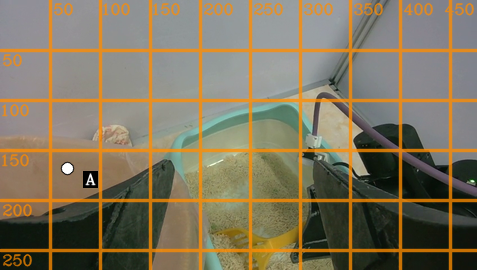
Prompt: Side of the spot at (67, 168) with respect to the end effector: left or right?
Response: left

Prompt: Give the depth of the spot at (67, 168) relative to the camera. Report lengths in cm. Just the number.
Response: 23.8

